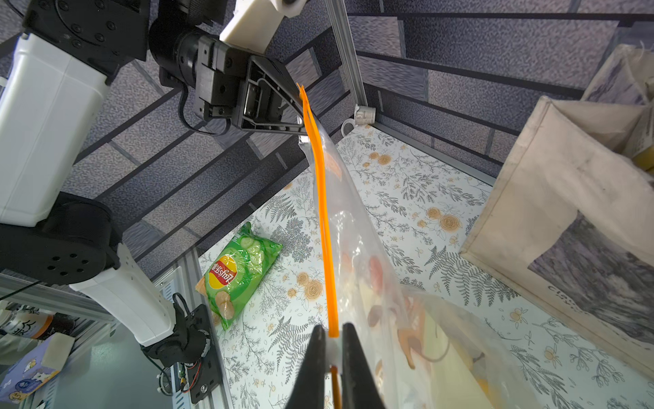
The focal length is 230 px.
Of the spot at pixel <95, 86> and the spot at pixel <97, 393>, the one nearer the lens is the spot at pixel <95, 86>.
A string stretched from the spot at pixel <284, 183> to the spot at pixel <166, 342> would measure 0.507 m.
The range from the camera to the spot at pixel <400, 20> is 0.513 m.
